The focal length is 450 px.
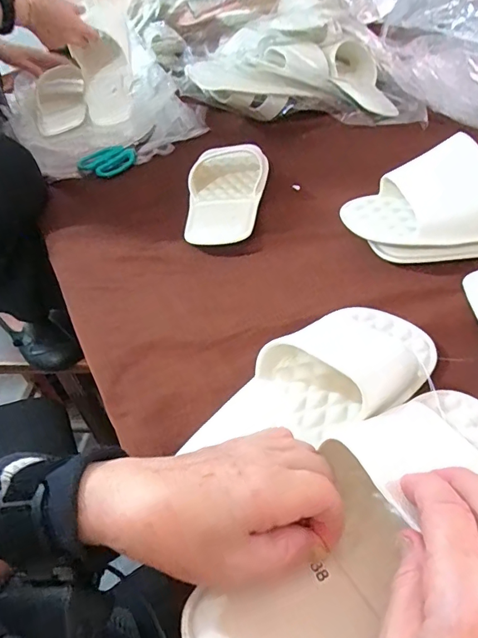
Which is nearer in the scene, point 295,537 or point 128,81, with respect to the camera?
point 295,537

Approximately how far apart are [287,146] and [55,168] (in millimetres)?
368

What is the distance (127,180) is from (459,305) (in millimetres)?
488

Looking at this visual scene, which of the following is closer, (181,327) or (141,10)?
(181,327)

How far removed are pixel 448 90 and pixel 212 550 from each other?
2.460 feet

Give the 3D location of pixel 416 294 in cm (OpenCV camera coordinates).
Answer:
(16.5, -2.3, 41.6)

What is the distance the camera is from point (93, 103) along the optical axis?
31.42 inches

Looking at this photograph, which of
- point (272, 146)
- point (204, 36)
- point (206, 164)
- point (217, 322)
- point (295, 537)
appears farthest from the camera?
point (204, 36)

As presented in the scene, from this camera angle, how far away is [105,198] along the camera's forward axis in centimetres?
63.0

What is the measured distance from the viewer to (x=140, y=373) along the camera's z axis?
1.241ft

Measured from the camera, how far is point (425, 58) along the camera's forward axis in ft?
2.29

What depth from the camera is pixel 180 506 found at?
0.21 meters

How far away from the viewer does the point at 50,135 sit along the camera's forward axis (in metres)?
0.79

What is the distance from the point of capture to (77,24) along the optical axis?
0.80 m

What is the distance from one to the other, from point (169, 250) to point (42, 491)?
1.048ft

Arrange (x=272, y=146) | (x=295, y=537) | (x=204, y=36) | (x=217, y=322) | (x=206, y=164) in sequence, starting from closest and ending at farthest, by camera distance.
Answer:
(x=295, y=537) → (x=217, y=322) → (x=206, y=164) → (x=272, y=146) → (x=204, y=36)

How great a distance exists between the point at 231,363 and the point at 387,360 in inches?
5.09

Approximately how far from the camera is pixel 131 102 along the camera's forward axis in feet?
2.51

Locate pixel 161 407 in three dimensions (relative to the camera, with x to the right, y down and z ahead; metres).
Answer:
(-0.061, 0.070, 0.354)

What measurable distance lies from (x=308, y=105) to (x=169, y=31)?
0.43 metres

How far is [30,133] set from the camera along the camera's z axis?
2.568 ft

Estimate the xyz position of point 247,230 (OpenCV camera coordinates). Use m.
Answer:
(0.010, -0.098, 0.493)

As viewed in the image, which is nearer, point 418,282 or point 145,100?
point 418,282
